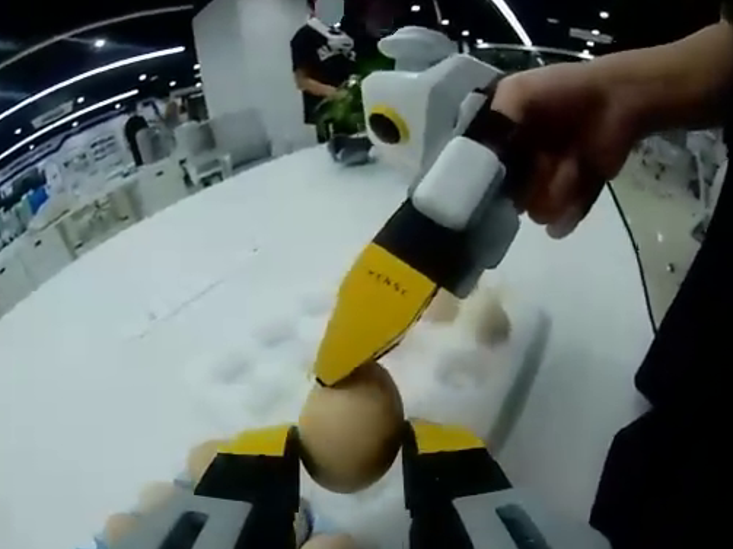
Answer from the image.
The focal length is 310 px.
Would you say the spot at pixel 367,338 or the spot at pixel 427,67 is farther from the camera?
spot at pixel 427,67
Would you say the brown egg located at 351,427 or the spot at pixel 185,171 is farther from the camera?
spot at pixel 185,171
Would you say the spot at pixel 379,529 or the spot at pixel 456,265 is farther from the camera?
spot at pixel 379,529
Would you say the spot at pixel 433,171 or the spot at pixel 101,443 is farther from the camera?
spot at pixel 101,443
In the actual world, the brown egg located at 351,427 is how far from the spot at pixel 427,67 in millimeters? Number only.
175
Measure the straight-line distance from the spot at pixel 185,171 to the spot at pixel 433,171. (in millimeters) Number only.
2900
